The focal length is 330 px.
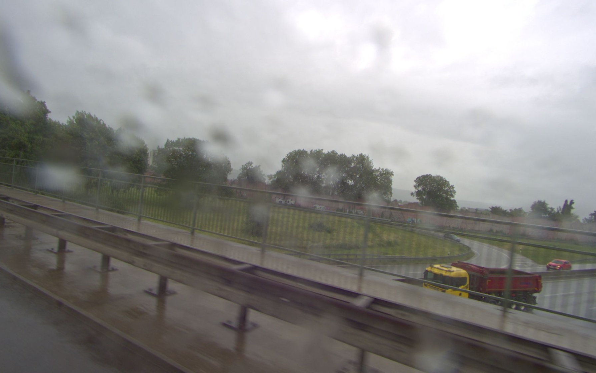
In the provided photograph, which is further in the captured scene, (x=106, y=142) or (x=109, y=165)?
(x=109, y=165)

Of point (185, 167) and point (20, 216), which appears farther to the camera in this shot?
point (185, 167)

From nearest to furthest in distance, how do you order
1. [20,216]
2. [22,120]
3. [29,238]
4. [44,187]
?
1. [20,216]
2. [29,238]
3. [44,187]
4. [22,120]

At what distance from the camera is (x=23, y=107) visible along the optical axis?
31624mm

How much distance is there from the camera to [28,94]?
110ft

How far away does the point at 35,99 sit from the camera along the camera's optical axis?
33.4 meters

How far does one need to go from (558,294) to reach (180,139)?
7665cm

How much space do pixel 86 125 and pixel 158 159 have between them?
45.0ft

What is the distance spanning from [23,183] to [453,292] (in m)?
25.4

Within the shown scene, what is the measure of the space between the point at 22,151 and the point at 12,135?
1.40 metres

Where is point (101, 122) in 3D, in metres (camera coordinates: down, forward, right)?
(-11.93, 63.78, -38.04)

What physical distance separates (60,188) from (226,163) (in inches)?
2377

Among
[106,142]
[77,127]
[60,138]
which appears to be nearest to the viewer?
[60,138]

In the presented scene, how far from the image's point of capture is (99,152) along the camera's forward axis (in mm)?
59335

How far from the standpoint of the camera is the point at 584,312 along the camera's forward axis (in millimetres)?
4629

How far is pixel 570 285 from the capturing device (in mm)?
4662

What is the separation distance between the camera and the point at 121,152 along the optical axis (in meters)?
61.2

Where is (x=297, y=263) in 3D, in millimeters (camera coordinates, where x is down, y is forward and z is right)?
(8093, 36011, -104)

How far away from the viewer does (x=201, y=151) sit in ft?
230

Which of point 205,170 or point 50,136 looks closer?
point 50,136

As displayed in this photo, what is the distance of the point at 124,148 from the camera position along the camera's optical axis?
206 ft

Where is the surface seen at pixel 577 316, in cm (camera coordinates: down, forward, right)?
(1026, 2680, 2279)

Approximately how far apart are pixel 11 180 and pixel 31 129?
2162 centimetres
